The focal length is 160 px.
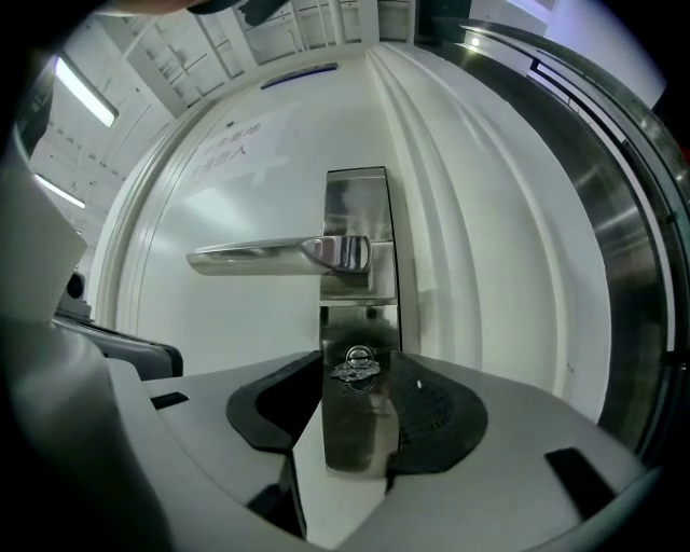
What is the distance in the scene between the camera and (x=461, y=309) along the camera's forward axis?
0.306 ft

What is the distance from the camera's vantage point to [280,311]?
0.147 m

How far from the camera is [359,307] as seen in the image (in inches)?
4.88

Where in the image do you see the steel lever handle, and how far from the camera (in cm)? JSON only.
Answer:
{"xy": [259, 253], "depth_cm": 8.1}

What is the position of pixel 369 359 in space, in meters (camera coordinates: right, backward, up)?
(0.017, -0.114, -0.065)

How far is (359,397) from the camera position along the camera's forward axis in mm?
109

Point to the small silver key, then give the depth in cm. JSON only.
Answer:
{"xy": [355, 364], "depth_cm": 11.4}

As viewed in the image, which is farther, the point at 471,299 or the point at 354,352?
the point at 354,352

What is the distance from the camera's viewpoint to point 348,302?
4.96 inches

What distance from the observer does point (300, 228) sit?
0.164 meters

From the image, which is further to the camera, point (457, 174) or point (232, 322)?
point (232, 322)

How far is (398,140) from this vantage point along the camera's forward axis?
6.23 inches

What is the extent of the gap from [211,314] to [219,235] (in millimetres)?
101

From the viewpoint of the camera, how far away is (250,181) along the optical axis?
0.637 ft

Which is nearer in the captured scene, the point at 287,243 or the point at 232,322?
the point at 287,243

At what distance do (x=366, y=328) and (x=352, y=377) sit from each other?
4.0 cm

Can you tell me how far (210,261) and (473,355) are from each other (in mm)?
179

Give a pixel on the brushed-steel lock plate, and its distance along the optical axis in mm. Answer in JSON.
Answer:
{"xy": [357, 215], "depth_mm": 147}

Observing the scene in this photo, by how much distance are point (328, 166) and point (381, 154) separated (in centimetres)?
6.7

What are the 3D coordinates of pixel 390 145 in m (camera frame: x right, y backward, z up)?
(0.056, -0.174, 0.166)
